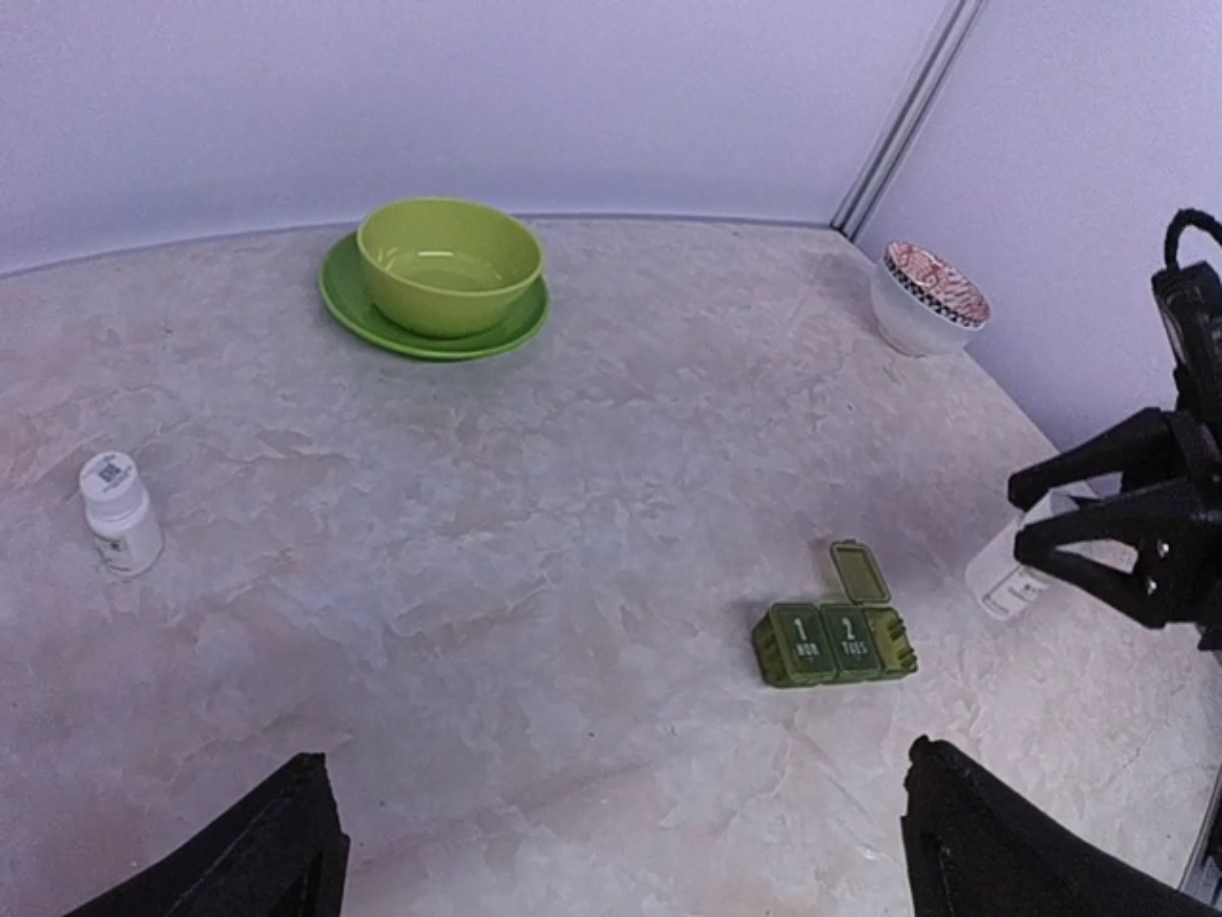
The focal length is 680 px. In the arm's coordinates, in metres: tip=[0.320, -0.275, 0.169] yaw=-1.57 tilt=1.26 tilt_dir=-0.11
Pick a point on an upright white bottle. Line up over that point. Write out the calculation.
Upright white bottle: pixel (121, 512)
Going straight down, the gripper lands at: (474, 904)
Gap right in the image: about -0.162 m
Gap up in the image: about 0.108 m
Image right, in the arm's axes = (cos(yaw), sin(yaw)) = (cos(-1.57), sin(-1.57)) = (0.001, -1.000)
Image up, in the arm's axes = (-sin(yaw), cos(yaw)) = (1.000, 0.001)
Move = gap right * image right + gap up * image up = -0.162 * (0.001, -1.000) + 0.108 * (1.000, 0.001) = (0.108, 0.162) m
Target = tip + move = (0.320, -0.275) + (0.108, 0.162) = (0.428, -0.113) m
Length of the move = sqrt(0.108^2 + 0.162^2) = 0.195 m
Lined up before the move (within 0.02 m)? 0.195 >= 0.02, so no
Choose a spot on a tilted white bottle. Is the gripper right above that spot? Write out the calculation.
Tilted white bottle: pixel (1001, 568)
Going straight down, the gripper lands at: (474, 904)
Gap right in the image: about 0.187 m
Gap up in the image: about 0.111 m
Image right, in the arm's axes = (cos(yaw), sin(yaw)) = (cos(-1.57), sin(-1.57)) = (0.001, -1.000)
Image up, in the arm's axes = (-sin(yaw), cos(yaw)) = (1.000, 0.001)
Move = gap right * image right + gap up * image up = 0.187 * (0.001, -1.000) + 0.111 * (1.000, 0.001) = (0.111, -0.187) m
Target = tip + move = (0.320, -0.275) + (0.111, -0.187) = (0.431, -0.462) m
Length of the move = sqrt(0.111^2 + (-0.187)^2) = 0.217 m
Lined up (within 0.02 m)? 0.217 >= 0.02, so no
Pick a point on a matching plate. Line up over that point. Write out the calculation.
Matching plate: pixel (354, 312)
Going straight down, the gripper lands at: (474, 904)
Gap right in the image: about -0.112 m
Gap up in the image: about 0.292 m
Image right, in the arm's axes = (cos(yaw), sin(yaw)) = (cos(-1.57), sin(-1.57)) = (0.001, -1.000)
Image up, in the arm's axes = (-sin(yaw), cos(yaw)) = (1.000, 0.001)
Move = gap right * image right + gap up * image up = -0.112 * (0.001, -1.000) + 0.292 * (1.000, 0.001) = (0.292, 0.112) m
Target = tip + move = (0.320, -0.275) + (0.292, 0.112) = (0.612, -0.163) m
Length of the move = sqrt(0.292^2 + 0.112^2) = 0.313 m
Lined up before the move (within 0.02 m)? 0.313 >= 0.02, so no
